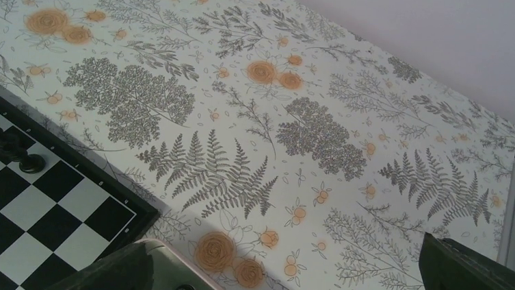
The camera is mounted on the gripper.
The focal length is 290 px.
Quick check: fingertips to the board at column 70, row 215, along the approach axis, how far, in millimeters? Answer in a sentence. Projected onto the approach axis, the distance from the fingertips to the board at column 70, row 215 comes to 142 millimeters.
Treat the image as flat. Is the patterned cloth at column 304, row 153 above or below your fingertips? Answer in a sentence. The patterned cloth at column 304, row 153 appears above the fingertips in the image.
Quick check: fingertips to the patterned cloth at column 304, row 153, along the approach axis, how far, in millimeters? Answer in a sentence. Projected onto the approach axis, the distance from the fingertips to the patterned cloth at column 304, row 153 comes to 254 millimeters.
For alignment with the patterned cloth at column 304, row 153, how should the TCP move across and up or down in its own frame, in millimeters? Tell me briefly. You'd move 13 millimeters to the right and 83 millimeters down.
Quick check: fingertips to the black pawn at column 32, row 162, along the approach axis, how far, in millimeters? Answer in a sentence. Projected onto the approach axis, the distance from the fingertips to the black pawn at column 32, row 162 comes to 171 millimeters.
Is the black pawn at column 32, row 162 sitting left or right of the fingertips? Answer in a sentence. To center on the black pawn at column 32, row 162, the arm must translate left.
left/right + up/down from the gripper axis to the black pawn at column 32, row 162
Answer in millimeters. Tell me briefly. Go 252 millimeters to the left and 57 millimeters down.
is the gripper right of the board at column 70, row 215 Yes
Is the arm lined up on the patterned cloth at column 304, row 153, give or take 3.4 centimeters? No
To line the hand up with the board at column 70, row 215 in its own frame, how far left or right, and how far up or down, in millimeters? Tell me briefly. Move 206 millimeters to the left and 96 millimeters down.
